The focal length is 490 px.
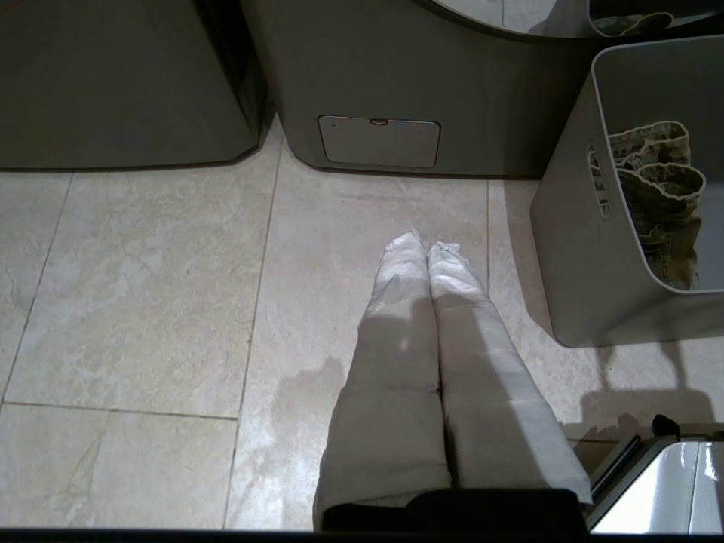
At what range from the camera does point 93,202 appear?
0.763 metres

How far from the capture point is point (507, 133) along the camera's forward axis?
2.059 ft

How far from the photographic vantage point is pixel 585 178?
0.475 meters

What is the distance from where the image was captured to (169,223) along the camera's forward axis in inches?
29.27

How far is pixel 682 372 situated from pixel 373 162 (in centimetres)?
50.8

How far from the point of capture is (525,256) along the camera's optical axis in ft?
2.300

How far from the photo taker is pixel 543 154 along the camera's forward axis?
0.672 metres

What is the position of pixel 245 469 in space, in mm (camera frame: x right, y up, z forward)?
(-145, -249, 615)

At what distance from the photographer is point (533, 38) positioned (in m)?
0.483

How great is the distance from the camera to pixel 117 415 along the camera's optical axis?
0.650 meters

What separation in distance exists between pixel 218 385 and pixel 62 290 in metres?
0.276

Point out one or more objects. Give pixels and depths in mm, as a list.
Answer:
- basket (576, 248): 524 mm
- clothes (659, 189): 534 mm

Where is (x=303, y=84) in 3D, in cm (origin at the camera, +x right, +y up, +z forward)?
(-6.7, 21.9, 58.0)

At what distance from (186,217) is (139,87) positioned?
0.667 feet

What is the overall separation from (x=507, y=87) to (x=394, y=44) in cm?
14.0
